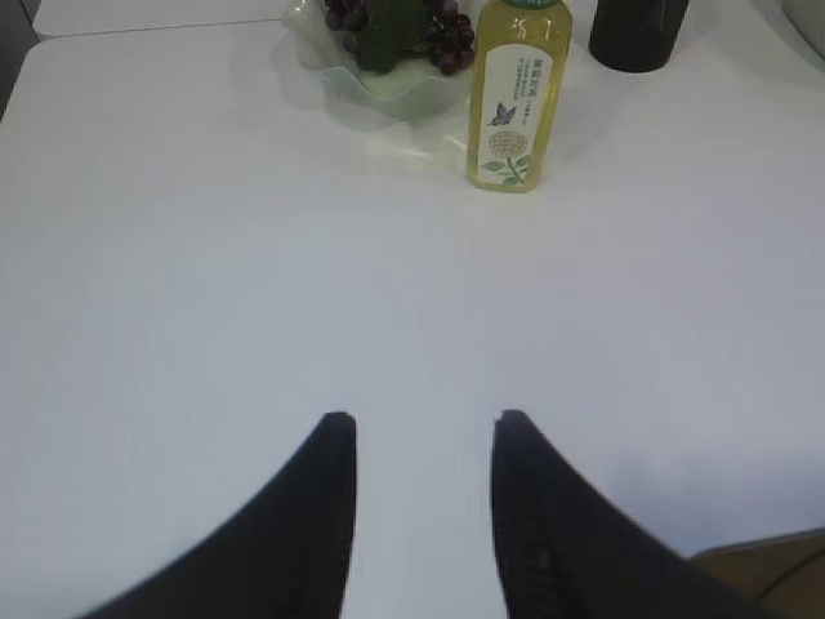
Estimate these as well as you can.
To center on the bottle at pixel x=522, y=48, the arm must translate right.
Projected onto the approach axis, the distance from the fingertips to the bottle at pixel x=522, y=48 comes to thirty-four centimetres.
